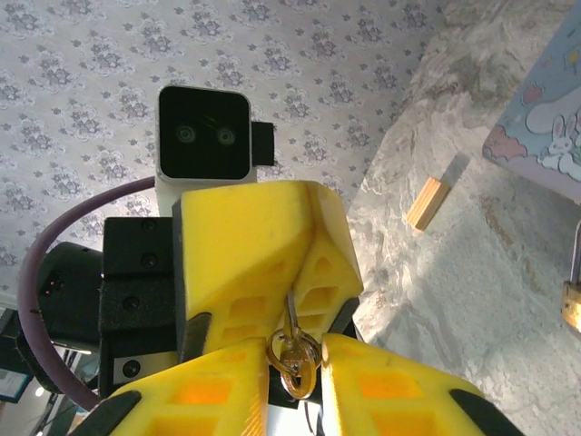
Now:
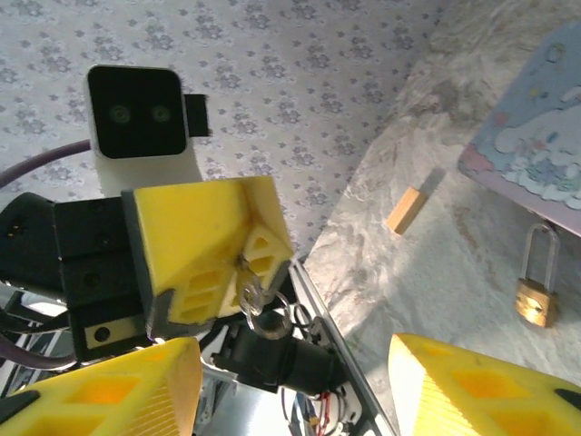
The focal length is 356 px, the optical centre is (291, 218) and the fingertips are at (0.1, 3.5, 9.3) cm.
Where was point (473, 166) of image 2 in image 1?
[502, 152]
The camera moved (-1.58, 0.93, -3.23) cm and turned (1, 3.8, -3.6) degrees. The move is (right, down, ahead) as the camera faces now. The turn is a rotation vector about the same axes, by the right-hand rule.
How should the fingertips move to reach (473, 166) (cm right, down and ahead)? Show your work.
Same point in image 1: (502, 152)
Lens distortion: small
Corrected for the turn = (502, 152) rotated by (-1, -3.8, 3.6) degrees = (474, 173)
Disparity in y = 173 − 166 = 7 px, too small to triangulate
Estimated depth ≈ 28.5 cm
Right of the camera = (x − centre x) × depth ÷ focal length = (473 − 291) × 28.5 ÷ 356 = 14.6 cm
Down from the camera = (y − centre y) × depth ÷ focal length = (166 − 218) × 28.5 ÷ 356 = -4.2 cm
Offset = (right, down, depth) − fingertips = (14.6, -4.2, 28.5) − (0.1, 3.5, 9.3) = (14.5, -7.7, 19.2) cm
Between the fingers? no
